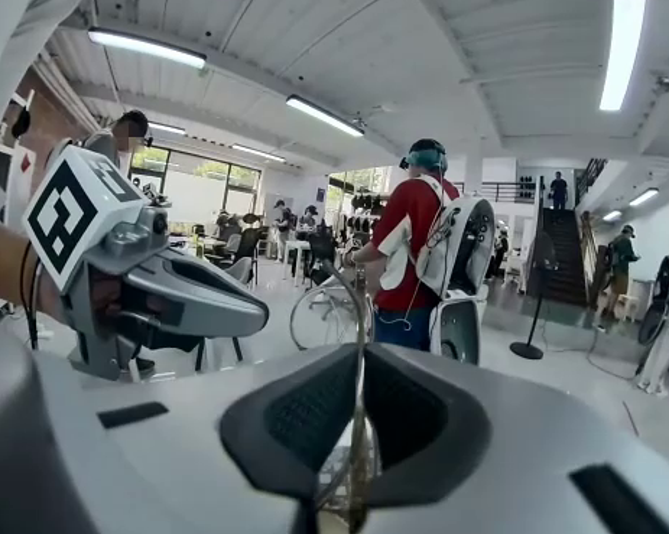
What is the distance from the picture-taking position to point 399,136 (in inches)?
124.22

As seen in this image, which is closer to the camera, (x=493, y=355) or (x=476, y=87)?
(x=476, y=87)

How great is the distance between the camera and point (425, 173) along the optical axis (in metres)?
0.90

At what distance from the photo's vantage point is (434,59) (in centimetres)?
132.5

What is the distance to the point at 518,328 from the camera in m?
2.39

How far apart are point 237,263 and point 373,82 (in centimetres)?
239.4

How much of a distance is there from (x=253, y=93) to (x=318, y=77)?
3.564ft

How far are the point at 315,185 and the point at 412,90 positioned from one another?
135.82 inches

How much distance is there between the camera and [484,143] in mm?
2483

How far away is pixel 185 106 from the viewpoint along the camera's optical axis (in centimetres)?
281.8

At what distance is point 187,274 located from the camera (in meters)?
0.18

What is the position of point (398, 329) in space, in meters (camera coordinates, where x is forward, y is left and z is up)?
(0.917, -0.273, -0.281)

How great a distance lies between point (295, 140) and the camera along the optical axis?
408.5cm

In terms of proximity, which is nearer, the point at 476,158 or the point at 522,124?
the point at 522,124

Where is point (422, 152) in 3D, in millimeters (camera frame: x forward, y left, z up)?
(901, -423, 556)

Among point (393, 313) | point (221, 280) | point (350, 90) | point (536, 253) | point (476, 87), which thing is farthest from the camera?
point (350, 90)

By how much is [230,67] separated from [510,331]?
4.88m

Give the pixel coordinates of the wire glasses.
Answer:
(360,316)
